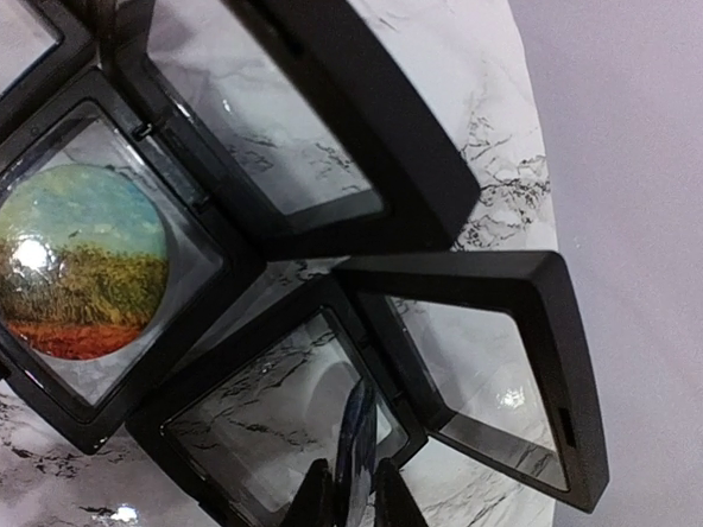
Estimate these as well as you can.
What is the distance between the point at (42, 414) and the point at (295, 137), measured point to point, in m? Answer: 0.101 metres.
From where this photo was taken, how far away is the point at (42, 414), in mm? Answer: 73 millimetres.
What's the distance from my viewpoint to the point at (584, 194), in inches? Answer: 8.9 inches.
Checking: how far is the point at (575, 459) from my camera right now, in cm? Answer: 7.0 centimetres.
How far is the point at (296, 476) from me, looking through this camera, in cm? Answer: 11.2 centimetres.
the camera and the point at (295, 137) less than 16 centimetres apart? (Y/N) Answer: Y.
